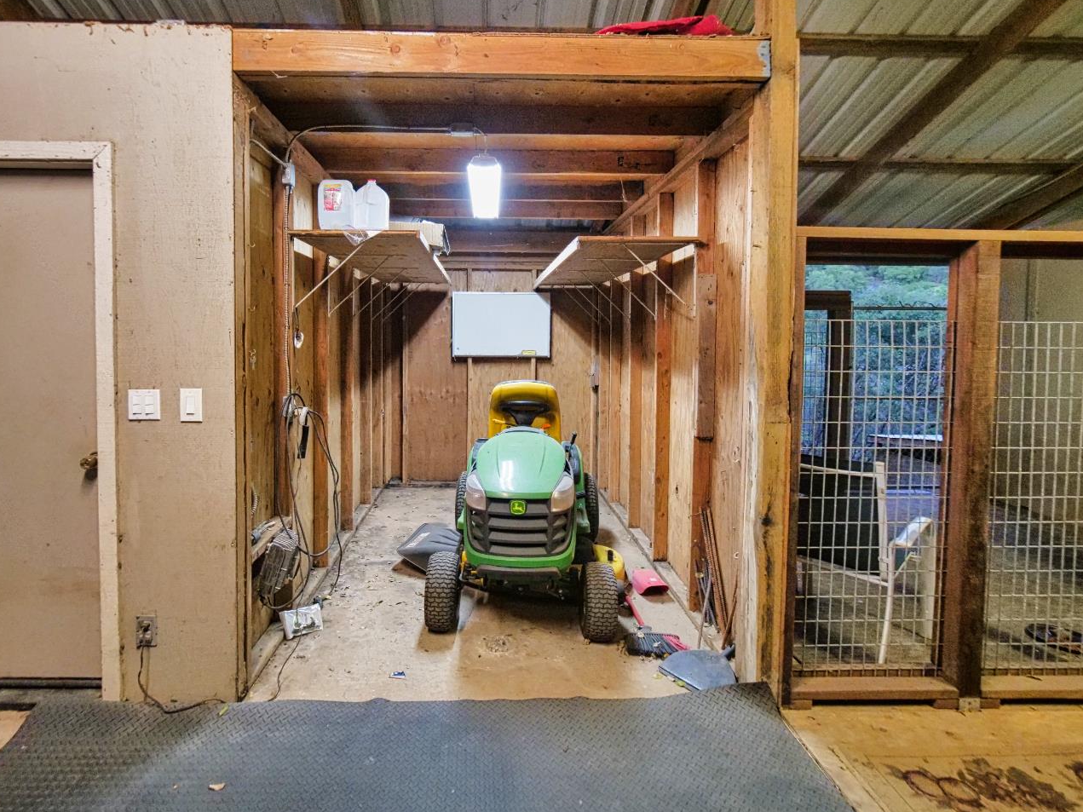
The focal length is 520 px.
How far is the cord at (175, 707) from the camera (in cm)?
195.0
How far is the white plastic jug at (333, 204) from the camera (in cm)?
263.1
